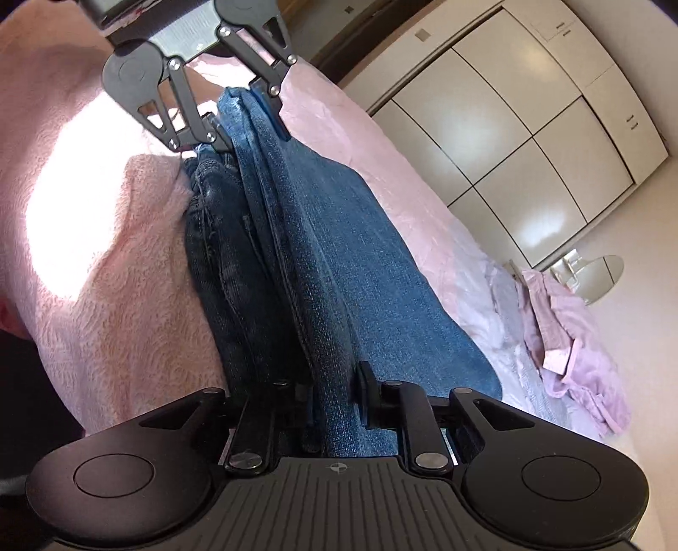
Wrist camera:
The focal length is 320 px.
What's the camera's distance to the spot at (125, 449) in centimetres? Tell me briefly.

Around 5.2 cm.

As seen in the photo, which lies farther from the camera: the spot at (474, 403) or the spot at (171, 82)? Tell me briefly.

Looks like the spot at (171, 82).

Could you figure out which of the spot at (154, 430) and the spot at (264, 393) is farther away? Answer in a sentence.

It would be the spot at (264, 393).

